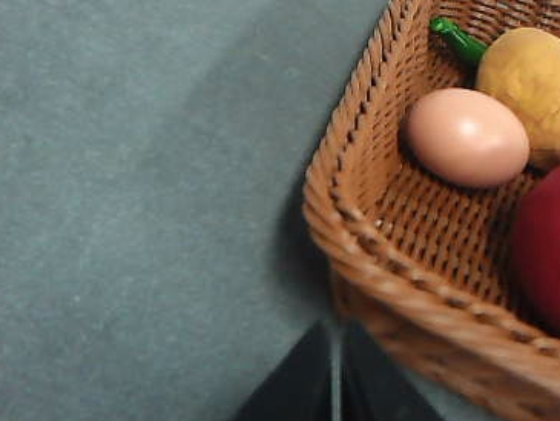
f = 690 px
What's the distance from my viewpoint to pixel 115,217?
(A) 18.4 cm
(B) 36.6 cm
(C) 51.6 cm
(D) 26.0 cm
D
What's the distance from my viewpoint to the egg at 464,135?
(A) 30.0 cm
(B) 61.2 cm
A
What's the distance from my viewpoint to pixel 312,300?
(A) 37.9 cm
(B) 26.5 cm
B
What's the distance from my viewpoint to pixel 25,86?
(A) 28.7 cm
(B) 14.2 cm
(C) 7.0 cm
A
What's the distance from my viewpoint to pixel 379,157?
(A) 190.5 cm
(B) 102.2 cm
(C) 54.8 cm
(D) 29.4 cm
D
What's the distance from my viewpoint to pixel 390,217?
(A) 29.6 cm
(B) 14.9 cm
A
